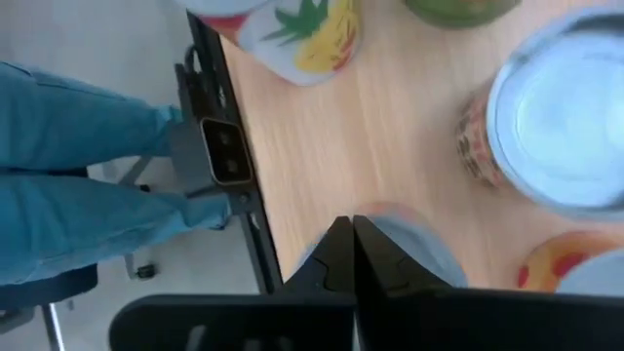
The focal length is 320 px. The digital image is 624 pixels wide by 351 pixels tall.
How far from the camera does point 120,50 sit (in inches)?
47.99

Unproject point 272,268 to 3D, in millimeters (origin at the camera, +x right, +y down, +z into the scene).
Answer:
(-30, 65, 224)

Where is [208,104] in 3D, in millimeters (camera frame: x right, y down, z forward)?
(-73, -49, 217)

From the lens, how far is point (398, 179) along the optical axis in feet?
0.554

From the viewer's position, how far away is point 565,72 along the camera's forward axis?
0.326 ft

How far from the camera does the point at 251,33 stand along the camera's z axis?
0.359 ft

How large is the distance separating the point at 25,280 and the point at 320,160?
661 mm

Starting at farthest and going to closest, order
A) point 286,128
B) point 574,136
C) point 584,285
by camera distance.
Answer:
point 286,128, point 584,285, point 574,136

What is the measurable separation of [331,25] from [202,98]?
119 millimetres

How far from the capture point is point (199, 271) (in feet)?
3.855

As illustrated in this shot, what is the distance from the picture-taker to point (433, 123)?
16.3 cm

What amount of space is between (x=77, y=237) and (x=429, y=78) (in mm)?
668

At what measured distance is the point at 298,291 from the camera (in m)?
0.060

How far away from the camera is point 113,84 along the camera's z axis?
1.230 meters

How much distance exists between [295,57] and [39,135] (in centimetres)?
57.9

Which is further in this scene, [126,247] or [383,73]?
[126,247]
